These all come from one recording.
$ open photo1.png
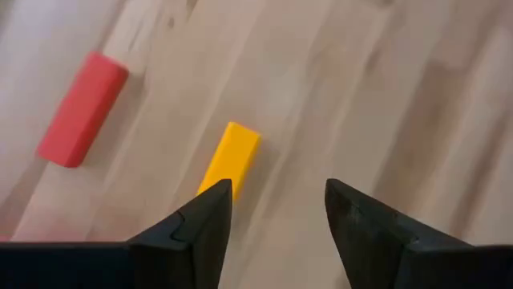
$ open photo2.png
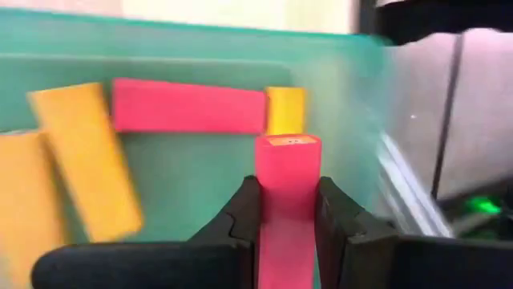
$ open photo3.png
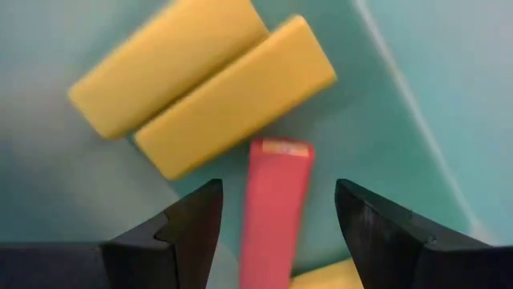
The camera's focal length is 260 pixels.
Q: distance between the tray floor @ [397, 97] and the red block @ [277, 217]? 72mm
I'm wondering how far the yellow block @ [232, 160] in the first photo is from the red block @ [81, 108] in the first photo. 102mm
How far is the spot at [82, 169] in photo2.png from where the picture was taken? 111mm
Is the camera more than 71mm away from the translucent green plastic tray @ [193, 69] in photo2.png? Yes
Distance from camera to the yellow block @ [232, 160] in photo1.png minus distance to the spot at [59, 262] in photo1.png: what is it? 133mm
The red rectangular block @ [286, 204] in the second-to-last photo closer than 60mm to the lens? No
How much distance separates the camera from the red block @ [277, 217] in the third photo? 109mm
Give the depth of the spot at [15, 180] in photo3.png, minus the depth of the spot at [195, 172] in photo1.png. -52mm
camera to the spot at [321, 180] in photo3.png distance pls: 125mm
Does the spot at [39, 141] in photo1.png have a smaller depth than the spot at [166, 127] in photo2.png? No
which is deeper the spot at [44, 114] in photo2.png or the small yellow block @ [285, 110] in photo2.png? The small yellow block @ [285, 110] in photo2.png
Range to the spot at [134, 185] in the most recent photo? 130mm
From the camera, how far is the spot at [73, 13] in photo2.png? 111mm
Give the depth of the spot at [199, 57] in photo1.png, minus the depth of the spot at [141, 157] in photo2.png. 54mm
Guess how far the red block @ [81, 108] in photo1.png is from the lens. 164mm
